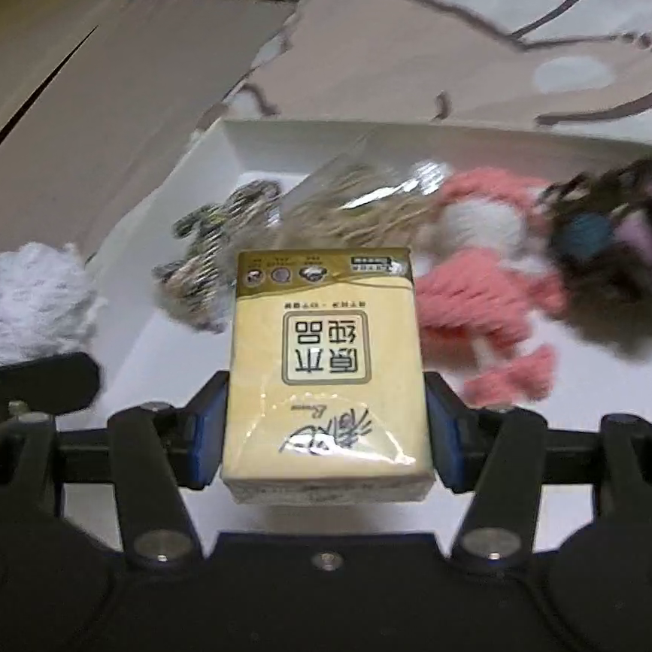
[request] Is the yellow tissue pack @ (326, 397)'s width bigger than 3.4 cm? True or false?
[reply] true
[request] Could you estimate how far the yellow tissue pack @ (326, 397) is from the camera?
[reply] 126 mm
